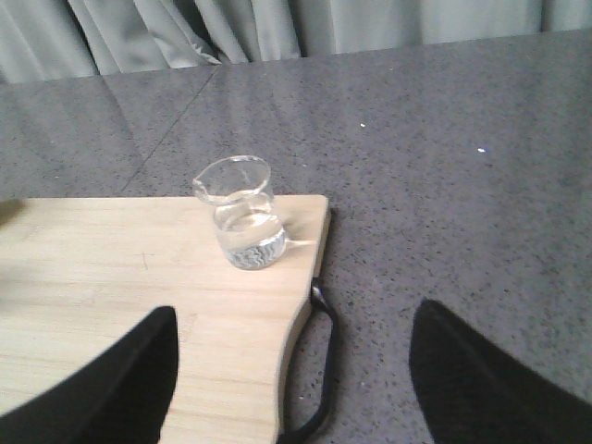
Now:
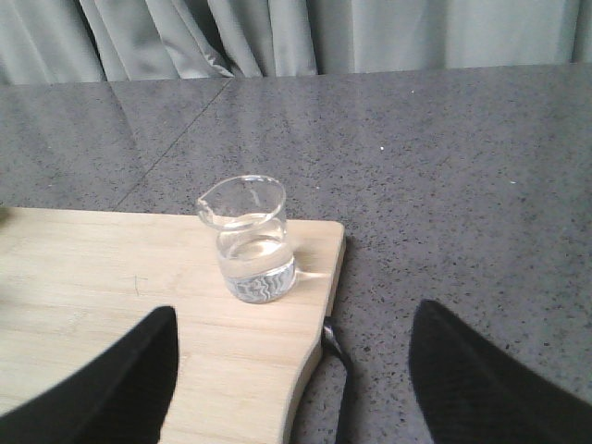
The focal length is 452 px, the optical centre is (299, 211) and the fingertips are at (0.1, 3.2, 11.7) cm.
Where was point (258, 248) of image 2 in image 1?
[250, 221]
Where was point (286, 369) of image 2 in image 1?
[280, 322]
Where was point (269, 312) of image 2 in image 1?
[263, 276]
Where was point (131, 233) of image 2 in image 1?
[136, 216]
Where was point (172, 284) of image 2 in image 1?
[176, 258]
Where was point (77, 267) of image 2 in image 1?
[90, 248]
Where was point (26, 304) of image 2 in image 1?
[48, 283]
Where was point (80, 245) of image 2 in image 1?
[91, 229]
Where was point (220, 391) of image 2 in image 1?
[224, 344]
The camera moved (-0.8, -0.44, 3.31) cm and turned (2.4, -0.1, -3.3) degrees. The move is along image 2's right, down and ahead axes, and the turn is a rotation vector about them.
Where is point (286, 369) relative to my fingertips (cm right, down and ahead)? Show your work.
Match in image 1: (280, 322)
Lens distortion: small
Corrected for the turn = (280, 322) rotated by (-2.4, 0.1, 3.3) degrees = (274, 341)
Parallax in y = 341 - 369 = -28 px
Pixels from centre = 341 - 211 = 130 px
Depth = (focal length * move down - pixels from centre * move ahead) / parallax = (452 * (-0.44) - 130 * 3.31) / (-28) = (-198.88 - 430.3) / (-28) = -629.18 / (-28) = 22.5 cm
Right of the camera = (x - centre x) * depth / focal length = (286 - 299) * 22.5 / 452 = -0.6 cm
Down from the camera = (y - centre y) * depth / focal length = (369 - 211) * 22.5 / 452 = 7.9 cm
Offset = (right, down, depth) - fingertips = (-0.6, 7.9, 22.5) - (0.1, 3.2, 11.7) = (-0.7, 4.7, 10.8) cm
Between the fingers? no
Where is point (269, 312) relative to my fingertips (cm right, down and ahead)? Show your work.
Match in image 1: (263, 276)
Lens distortion: small
Corrected for the turn = (263, 276) rotated by (-2.4, 0.1, 3.3) degrees = (259, 293)
Parallax in y = 293 - 312 = -19 px
Pixels from centre = 293 - 211 = 82 px
Depth = (focal length * move down - pixels from centre * move ahead) / parallax = (452 * (-0.44) - 82 * 3.31) / (-19) = (-198.88 - 271.42) / (-19) = -470.3 / (-19) = 24.8 cm
Right of the camera = (x - centre x) * depth / focal length = (269 - 299) * 24.8 / 452 = -1.6 cm
Down from the camera = (y - centre y) * depth / focal length = (312 - 211) * 24.8 / 452 = 5.5 cm
Offset = (right, down, depth) - fingertips = (-1.6, 5.5, 24.8) - (0.1, 3.2, 11.7) = (-1.7, 2.3, 13.1) cm
Between the fingers? no
